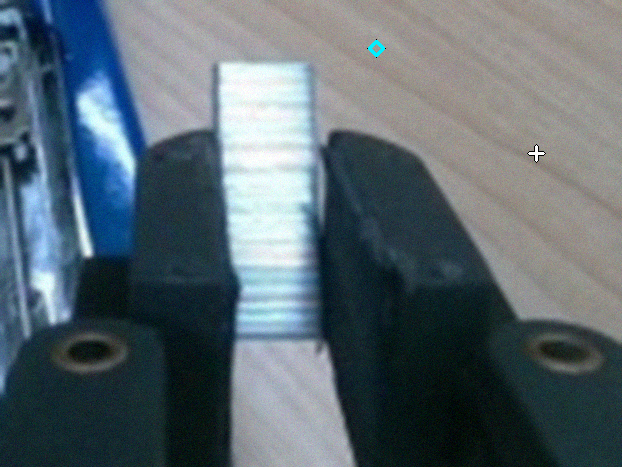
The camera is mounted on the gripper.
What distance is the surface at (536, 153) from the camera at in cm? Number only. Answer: 20.8
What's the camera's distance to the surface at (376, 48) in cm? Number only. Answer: 22.0
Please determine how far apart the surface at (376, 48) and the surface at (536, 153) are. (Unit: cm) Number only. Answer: 4.4
